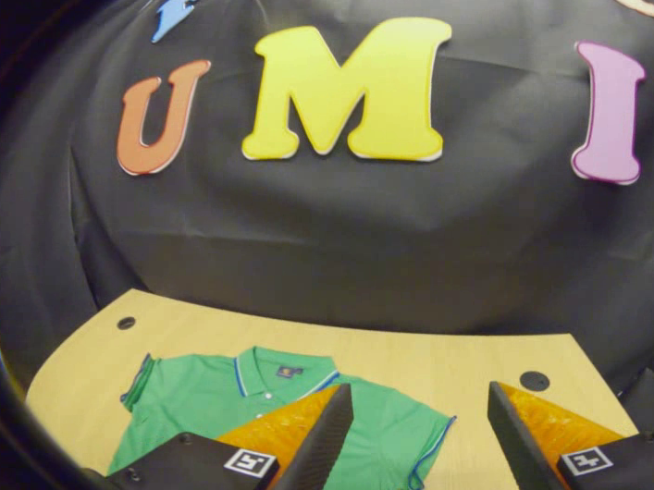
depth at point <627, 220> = 32 cm
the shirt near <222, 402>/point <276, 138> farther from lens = point <276, 138>
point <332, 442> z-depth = 10 cm
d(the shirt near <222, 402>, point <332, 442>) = 37 cm
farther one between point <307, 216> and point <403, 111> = point <307, 216>
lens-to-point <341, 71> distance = 42 cm
